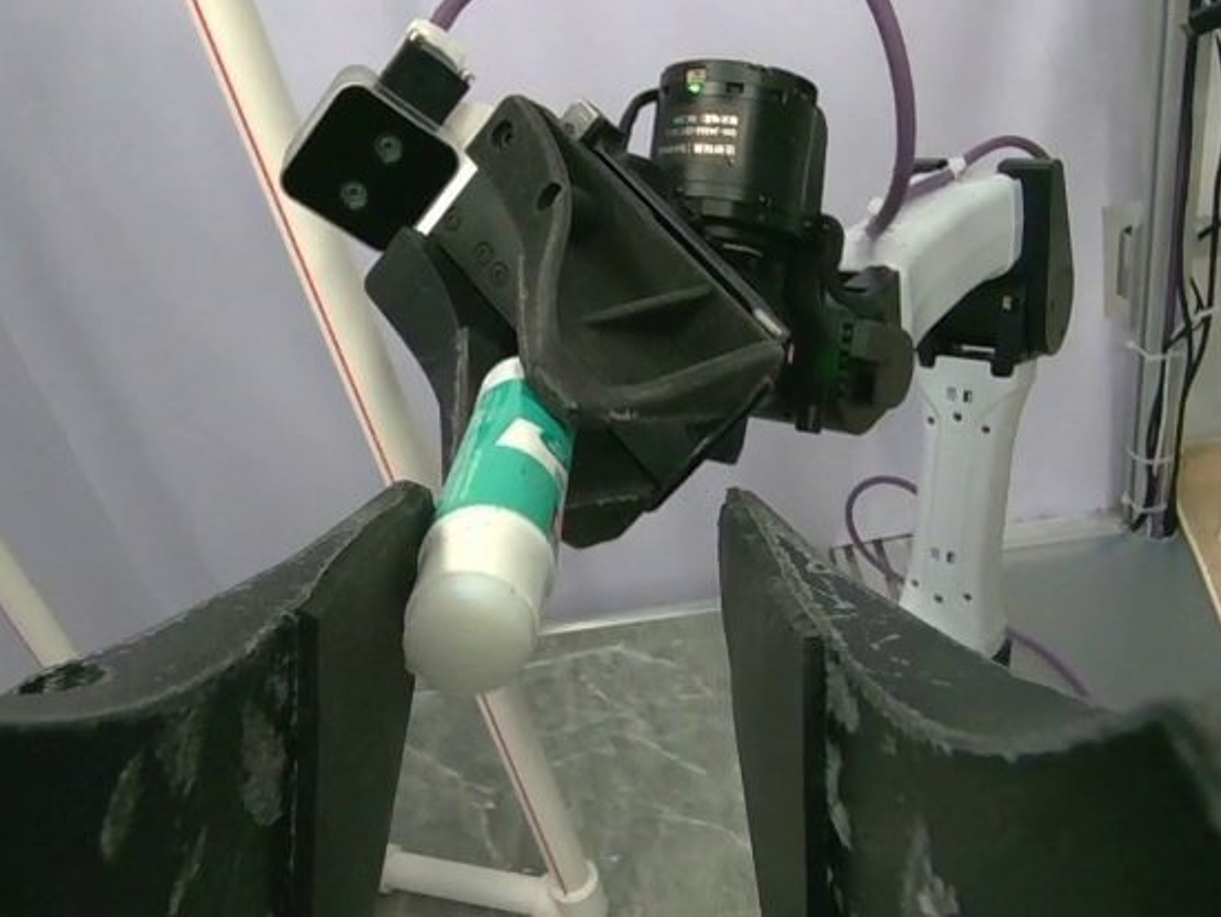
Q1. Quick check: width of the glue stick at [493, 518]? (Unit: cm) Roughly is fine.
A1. 2 centimetres

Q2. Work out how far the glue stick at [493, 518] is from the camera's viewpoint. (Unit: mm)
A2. 130 millimetres

